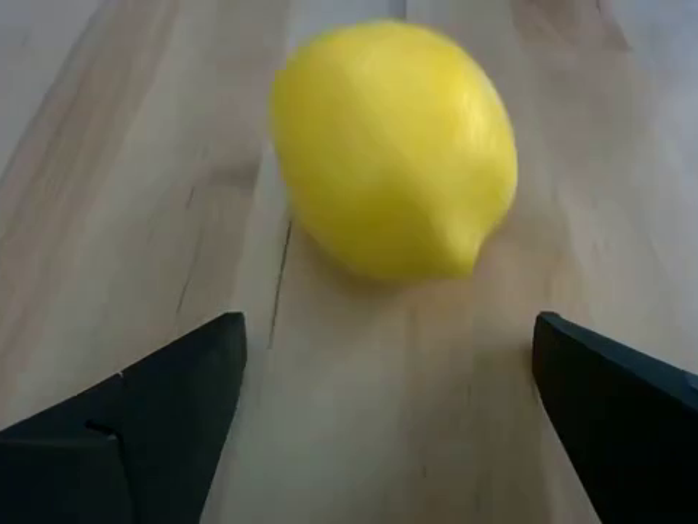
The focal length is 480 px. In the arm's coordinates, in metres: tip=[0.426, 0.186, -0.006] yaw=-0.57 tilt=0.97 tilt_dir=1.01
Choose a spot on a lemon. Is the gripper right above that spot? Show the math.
Lemon: pixel (393, 139)
Going straight down, the gripper lands at: (399, 350)
Offset right in the picture ≈ -0.003 m
Offset up in the picture ≈ 0.021 m
Picture right, in the arm's axes = (cos(yaw), sin(yaw)) = (cos(-0.57), sin(-0.57)) = (0.842, -0.540)
Picture up, in the arm's axes = (-sin(yaw), cos(yaw)) = (0.540, 0.842)
Move = offset right * picture right + offset up * picture up = -0.003 * (0.842, -0.540) + 0.021 * (0.540, 0.842) = (0.009, 0.019) m
New position = tip + move = (0.426, 0.186) + (0.009, 0.019) = (0.435, 0.205) m
Length of the move = sqrt(0.009^2 + 0.019^2) = 0.021 m
Lined up (within 0.02 m)? 0.021 >= 0.02, so no
